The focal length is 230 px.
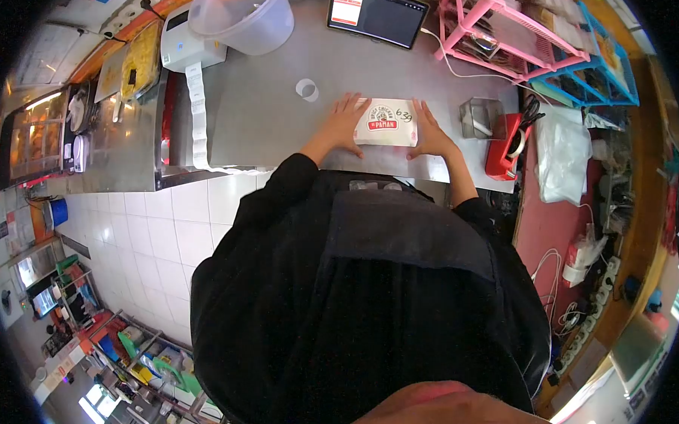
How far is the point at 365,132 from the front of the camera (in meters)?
0.521

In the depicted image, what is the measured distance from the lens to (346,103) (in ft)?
1.659

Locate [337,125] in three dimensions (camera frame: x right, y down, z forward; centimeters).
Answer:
(-0.6, -19.0, 48.7)

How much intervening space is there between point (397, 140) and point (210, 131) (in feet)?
1.809

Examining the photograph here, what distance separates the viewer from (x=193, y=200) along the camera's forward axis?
145.7cm

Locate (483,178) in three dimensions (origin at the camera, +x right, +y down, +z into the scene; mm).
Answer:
(422, -101, 582)

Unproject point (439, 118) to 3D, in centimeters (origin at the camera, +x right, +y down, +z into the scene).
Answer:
(27.5, -25.9, 55.8)

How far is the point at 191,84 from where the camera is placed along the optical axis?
51.0cm

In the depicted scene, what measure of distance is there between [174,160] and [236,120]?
0.935ft

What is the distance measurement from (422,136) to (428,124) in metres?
0.036

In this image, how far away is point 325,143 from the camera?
18.63 inches

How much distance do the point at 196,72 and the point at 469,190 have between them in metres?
0.774

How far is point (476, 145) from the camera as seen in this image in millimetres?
569

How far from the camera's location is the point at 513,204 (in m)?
0.739

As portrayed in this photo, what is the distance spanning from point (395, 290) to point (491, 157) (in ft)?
1.683

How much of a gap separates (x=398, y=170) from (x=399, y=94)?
0.692 ft

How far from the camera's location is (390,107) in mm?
510

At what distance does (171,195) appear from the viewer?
1.442 meters

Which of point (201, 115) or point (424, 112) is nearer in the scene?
point (424, 112)
